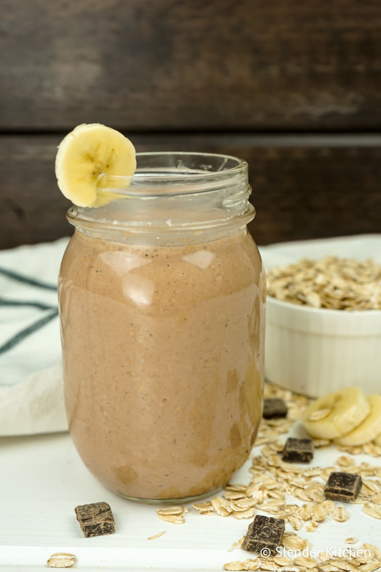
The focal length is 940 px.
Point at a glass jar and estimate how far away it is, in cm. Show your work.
Location: (164, 327)
Edge pixels: (156, 502), (170, 153)
Size in pixels = sqrt((170 - 156)^2 + (502 - 153)^2) = 349 px
Real size ≈ 13.4 cm
Depth = focal length * real size / size in pixels = 940 * 13.4 / 349 = 36.1 cm
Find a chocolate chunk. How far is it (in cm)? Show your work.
Location: (95, 519)
Edge pixels: (74, 509), (114, 528)
Size in pixels = sqrt((114 - 74)^2 + (528 - 509)^2) = 44 px
Real size ≈ 1.7 cm
Depth = focal length * real size / size in pixels = 940 * 1.7 / 44 = 36.3 cm
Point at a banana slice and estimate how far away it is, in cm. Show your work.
Location: (92, 162)
Edge pixels: (63, 195), (118, 131)
Size in pixels = sqrt((118 - 63)^2 + (195 - 131)^2) = 84 px
Real size ≈ 3.1 cm
Depth = focal length * real size / size in pixels = 940 * 3.1 / 84 = 34.7 cm
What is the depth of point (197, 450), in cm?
36.7
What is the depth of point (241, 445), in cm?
38.3
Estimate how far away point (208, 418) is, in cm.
36.5
